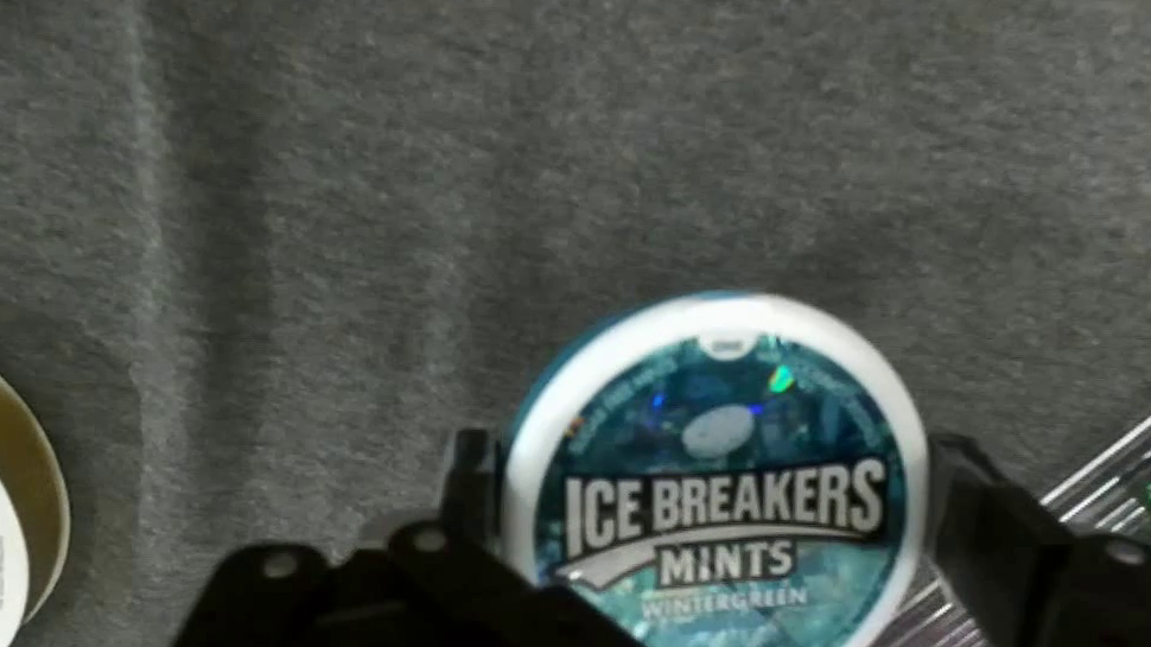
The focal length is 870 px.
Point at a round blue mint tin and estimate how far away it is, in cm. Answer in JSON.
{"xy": [713, 502], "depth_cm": 15.1}
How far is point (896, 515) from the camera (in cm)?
15.6
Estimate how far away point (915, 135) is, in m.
0.182
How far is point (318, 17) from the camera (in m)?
0.175
